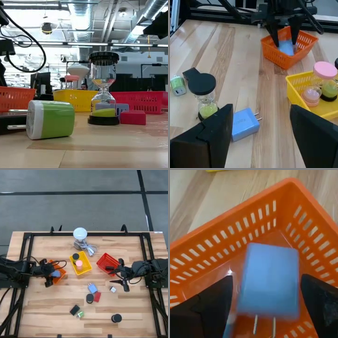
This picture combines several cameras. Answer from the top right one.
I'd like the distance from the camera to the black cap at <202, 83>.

0.248 meters from the camera.

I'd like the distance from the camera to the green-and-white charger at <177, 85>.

0.331 meters from the camera.

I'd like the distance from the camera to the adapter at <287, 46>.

0.472 meters from the camera.

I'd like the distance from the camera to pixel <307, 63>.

0.474 meters from the camera.

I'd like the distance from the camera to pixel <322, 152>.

0.069 meters from the camera.

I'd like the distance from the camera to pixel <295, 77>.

0.345 meters from the camera.

